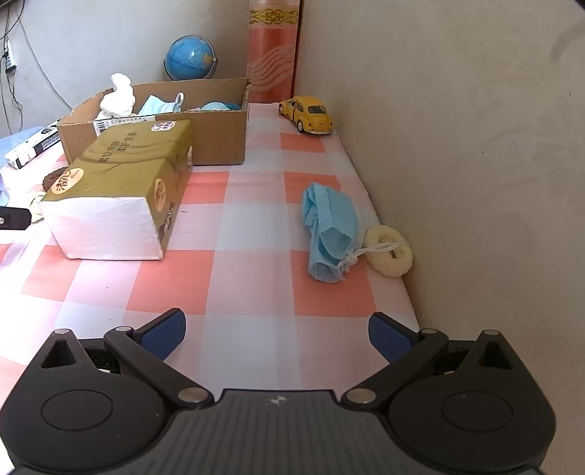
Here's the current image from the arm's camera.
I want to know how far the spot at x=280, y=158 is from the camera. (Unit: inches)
12.3
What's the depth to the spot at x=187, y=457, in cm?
3.5
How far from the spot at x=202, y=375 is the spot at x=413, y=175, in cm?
20.1
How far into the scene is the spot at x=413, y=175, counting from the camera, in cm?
20.5
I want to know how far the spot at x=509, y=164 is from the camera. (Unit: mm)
109
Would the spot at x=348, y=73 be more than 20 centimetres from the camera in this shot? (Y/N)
Y
